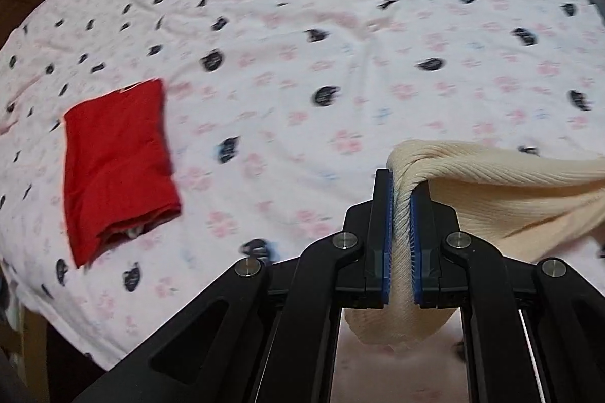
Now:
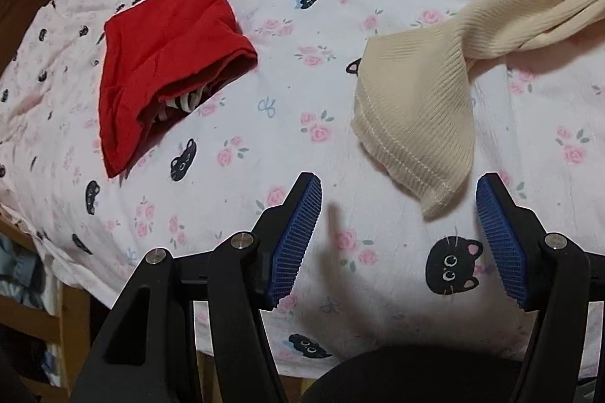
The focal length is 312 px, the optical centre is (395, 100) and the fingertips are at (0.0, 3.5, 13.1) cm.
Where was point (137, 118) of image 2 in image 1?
[96, 236]
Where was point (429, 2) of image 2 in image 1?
[311, 197]
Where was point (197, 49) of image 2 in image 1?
[136, 191]
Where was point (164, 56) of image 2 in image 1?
[112, 181]
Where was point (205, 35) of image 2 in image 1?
[141, 179]
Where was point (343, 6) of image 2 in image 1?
[246, 180]
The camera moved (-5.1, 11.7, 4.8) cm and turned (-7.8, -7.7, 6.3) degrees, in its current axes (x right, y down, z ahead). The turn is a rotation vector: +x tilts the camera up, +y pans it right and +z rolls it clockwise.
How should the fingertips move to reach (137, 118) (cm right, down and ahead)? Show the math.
Match in image 1: (96, 236)
Lens distortion: too large to triangulate
Depth ≈ 17.1 cm
Right of the camera ≈ -19.0 cm
Down from the camera ≈ 1.3 cm
Offset = (right, down, depth) - fingertips = (-19.0, 1.3, 17.1) - (0.0, 3.5, 13.1) = (-19.0, -2.2, 4.0) cm
If I closed now, would that point be between the fingertips? no
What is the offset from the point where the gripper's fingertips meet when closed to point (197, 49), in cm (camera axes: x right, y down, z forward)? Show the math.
Match in image 1: (136, 191)
Lens distortion: too large to triangulate
Depth ≈ 19.8 cm
Right of the camera ≈ -14.9 cm
Down from the camera ≈ -3.9 cm
Offset = (right, down, depth) - fingertips = (-14.9, -3.9, 19.8) - (0.0, 3.5, 13.1) = (-14.9, -7.4, 6.7) cm
If I closed now, would that point be between the fingertips? no
